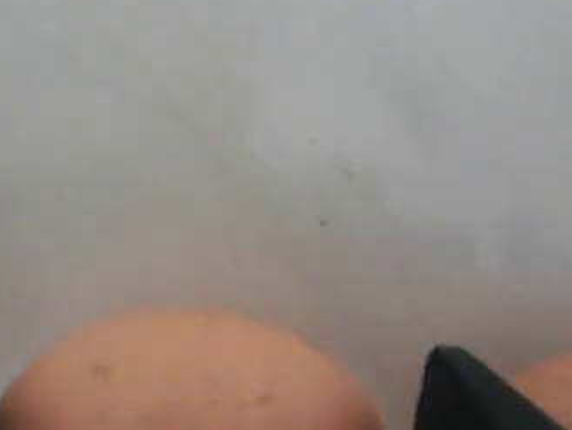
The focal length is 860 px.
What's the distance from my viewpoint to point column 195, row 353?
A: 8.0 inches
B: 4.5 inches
B
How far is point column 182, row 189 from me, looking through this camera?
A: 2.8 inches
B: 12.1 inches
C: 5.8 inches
C
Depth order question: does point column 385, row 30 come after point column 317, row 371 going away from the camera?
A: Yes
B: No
A
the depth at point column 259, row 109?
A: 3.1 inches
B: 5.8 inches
B
